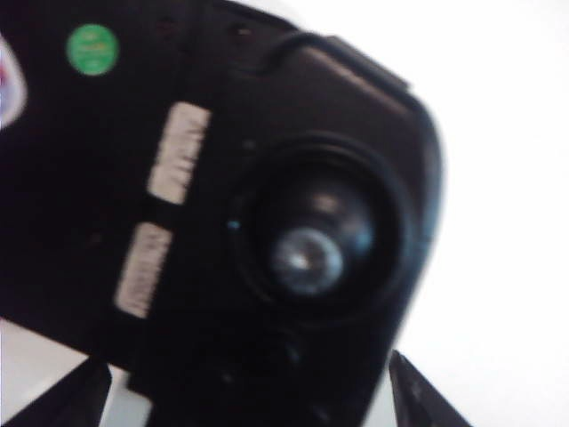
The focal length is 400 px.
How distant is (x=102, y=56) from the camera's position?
7.9cm

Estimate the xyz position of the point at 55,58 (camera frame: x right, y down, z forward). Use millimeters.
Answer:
(-47, -31, 81)

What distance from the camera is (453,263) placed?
0.105 m

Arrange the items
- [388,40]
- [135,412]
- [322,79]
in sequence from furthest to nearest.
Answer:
[135,412], [388,40], [322,79]

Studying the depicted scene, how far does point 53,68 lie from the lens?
0.267ft

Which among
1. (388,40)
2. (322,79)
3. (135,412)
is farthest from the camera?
(135,412)

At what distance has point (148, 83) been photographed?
0.078 m

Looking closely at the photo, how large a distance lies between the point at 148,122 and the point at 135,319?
42 mm

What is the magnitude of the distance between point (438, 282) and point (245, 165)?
0.205 ft

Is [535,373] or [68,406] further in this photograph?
[535,373]

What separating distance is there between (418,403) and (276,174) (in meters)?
0.052

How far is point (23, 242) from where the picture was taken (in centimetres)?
8.9

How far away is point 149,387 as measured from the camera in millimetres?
82

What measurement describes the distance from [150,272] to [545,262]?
9.3cm

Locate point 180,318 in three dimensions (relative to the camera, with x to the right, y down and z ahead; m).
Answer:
(-0.021, 0.021, 0.079)

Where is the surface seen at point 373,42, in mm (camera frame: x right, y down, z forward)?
(20, -40, 96)

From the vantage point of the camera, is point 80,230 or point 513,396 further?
point 513,396

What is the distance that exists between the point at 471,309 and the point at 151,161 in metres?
0.087

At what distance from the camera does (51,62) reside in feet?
0.267

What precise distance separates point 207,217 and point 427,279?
0.203ft

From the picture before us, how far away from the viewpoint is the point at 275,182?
0.074m

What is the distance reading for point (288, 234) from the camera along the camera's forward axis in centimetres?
7.2

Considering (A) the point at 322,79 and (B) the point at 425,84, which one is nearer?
(A) the point at 322,79
